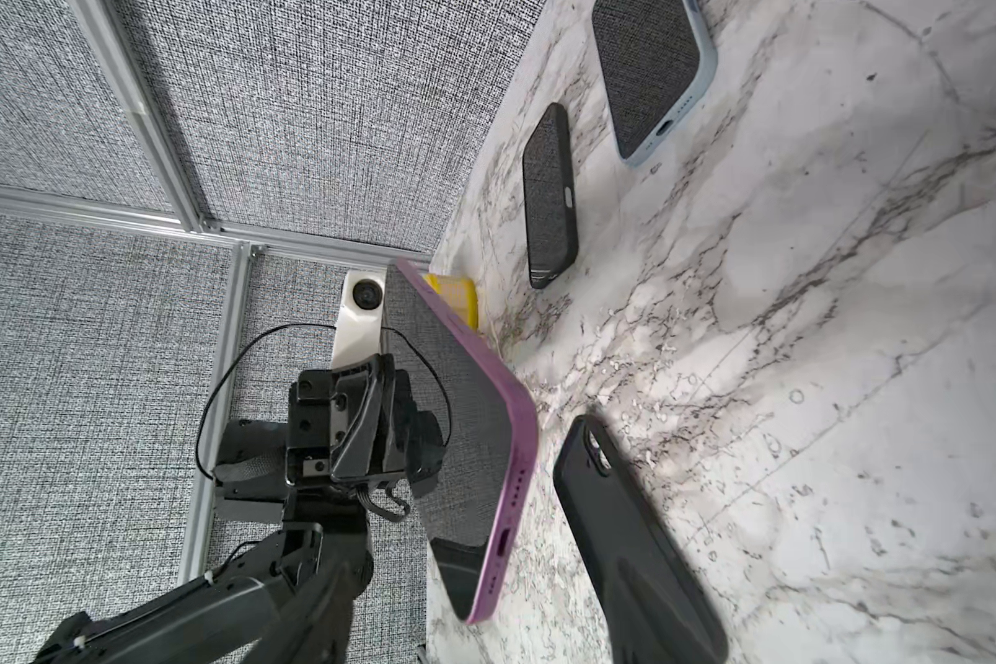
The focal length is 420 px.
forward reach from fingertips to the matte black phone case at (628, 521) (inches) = 4.6
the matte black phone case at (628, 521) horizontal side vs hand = right
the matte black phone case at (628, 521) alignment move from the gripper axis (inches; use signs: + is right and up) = 3.6, -4.5
